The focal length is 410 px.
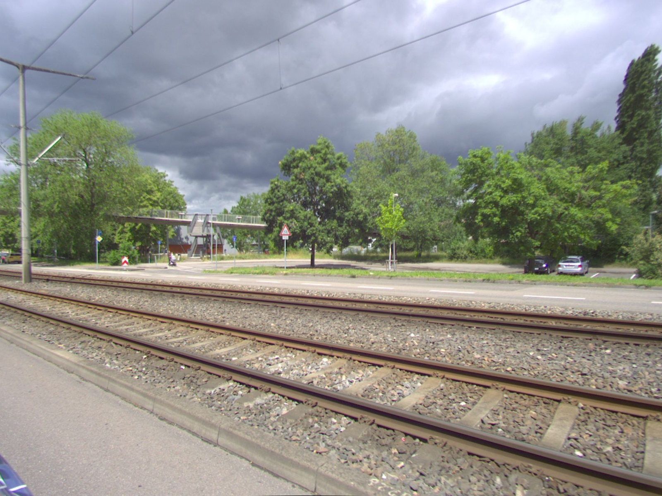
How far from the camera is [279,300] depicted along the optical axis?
11657 millimetres

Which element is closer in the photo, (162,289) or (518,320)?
(518,320)

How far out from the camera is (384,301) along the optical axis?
10537 millimetres

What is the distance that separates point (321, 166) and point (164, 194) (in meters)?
52.8

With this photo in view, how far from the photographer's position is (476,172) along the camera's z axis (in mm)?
21894

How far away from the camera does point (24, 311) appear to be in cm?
1020

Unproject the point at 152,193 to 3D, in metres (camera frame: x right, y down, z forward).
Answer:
(-32.57, -9.75, 73.93)

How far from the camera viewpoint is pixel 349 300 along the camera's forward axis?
417 inches

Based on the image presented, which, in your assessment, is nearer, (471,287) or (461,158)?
(471,287)

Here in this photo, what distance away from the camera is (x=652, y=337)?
5771 millimetres

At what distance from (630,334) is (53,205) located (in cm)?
5147

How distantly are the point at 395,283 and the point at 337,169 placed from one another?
2179 centimetres

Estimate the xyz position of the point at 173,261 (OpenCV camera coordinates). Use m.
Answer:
(-16.91, 1.46, 43.48)

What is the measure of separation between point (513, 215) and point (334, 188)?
16637mm

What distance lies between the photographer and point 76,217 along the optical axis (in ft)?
156

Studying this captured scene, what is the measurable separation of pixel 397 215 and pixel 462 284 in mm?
14183

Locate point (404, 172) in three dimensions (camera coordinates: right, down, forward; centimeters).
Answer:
(756, -763, 4338)

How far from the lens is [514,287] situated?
15.5 metres

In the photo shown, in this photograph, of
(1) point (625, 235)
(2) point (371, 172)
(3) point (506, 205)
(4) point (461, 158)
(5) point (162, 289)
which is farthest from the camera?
(2) point (371, 172)

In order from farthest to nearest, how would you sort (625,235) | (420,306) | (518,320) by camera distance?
(625,235) > (420,306) > (518,320)

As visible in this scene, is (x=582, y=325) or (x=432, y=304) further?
(x=432, y=304)

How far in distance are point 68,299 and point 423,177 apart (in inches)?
1508

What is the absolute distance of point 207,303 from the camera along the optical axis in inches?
427
